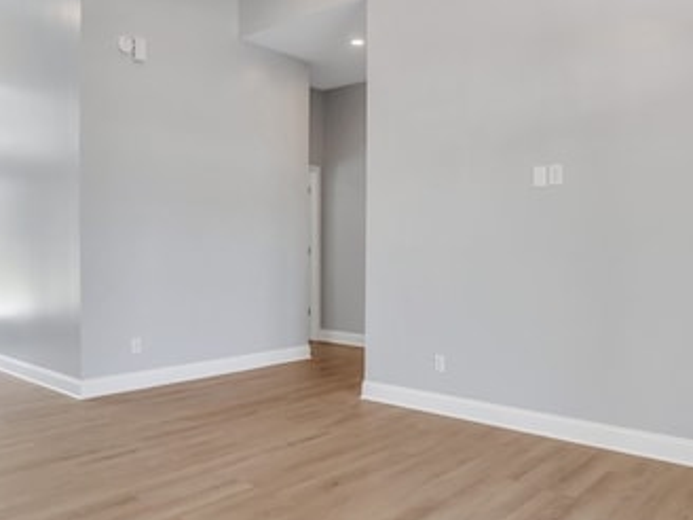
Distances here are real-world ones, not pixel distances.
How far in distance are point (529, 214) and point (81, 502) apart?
3.01 m

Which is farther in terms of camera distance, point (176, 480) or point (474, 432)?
point (474, 432)

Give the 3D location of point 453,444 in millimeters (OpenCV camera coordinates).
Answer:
(628, 1101, 3674)

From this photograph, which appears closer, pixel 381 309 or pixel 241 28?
pixel 381 309

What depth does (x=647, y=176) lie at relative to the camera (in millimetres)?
3494

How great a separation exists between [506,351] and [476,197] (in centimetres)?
105

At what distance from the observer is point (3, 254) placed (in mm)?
5614

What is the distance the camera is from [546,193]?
3861mm

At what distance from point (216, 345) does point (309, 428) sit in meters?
1.87

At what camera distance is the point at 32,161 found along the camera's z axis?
16.9ft

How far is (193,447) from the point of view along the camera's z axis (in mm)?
3537

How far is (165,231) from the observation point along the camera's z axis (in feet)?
16.9

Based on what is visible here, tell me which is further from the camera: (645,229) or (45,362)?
(45,362)

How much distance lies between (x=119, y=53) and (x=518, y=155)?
3232 mm

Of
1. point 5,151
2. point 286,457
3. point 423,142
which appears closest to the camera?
point 286,457

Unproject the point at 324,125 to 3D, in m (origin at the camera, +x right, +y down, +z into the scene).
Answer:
(-0.30, -1.73, 7.74)

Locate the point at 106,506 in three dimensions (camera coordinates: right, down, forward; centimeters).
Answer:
(-110, 112, 273)

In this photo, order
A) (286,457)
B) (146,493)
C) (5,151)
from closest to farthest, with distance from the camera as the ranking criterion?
(146,493)
(286,457)
(5,151)

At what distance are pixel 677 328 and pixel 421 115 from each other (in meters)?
2.17

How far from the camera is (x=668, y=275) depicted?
11.3 feet

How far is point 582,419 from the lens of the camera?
3742mm

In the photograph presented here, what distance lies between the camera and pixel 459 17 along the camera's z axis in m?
4.22

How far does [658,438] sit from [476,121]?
2.23 metres
